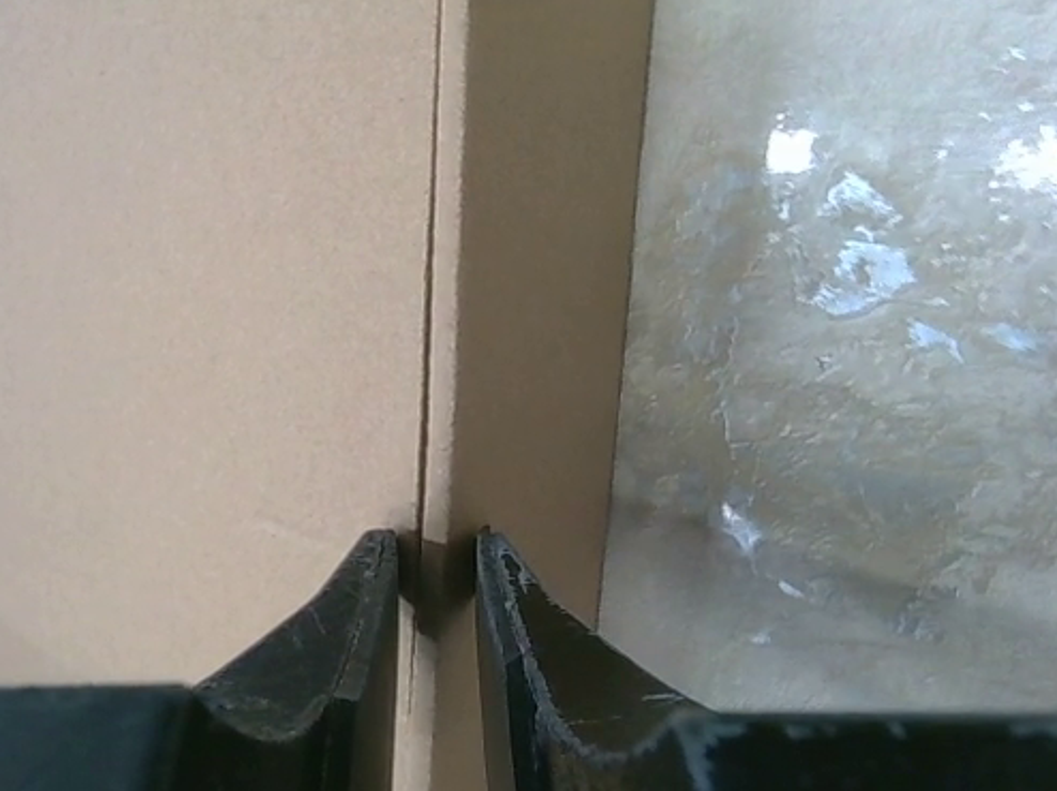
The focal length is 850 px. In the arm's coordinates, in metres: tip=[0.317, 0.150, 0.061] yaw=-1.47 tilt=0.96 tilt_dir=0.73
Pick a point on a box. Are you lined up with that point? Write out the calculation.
Box: at (253, 202)
Spot straight below the gripper: (547, 512)
Offset right in the image ≈ -0.039 m
Offset up in the image ≈ 0.061 m
Image right, in the arm's axes = (cos(yaw), sin(yaw)) = (cos(-1.47), sin(-1.47)) = (0.101, -0.995)
Image up, in the arm's axes = (-sin(yaw), cos(yaw)) = (0.995, 0.101)
Move = offset right * image right + offset up * image up = -0.039 * (0.101, -0.995) + 0.061 * (0.995, 0.101) = (0.057, 0.045) m
Goal = tip + move = (0.317, 0.150) + (0.057, 0.045) = (0.374, 0.195) m
Length of the move = sqrt(0.057^2 + 0.045^2) = 0.073 m
Lined up (within 0.02 m)? 0.073 >= 0.02, so no
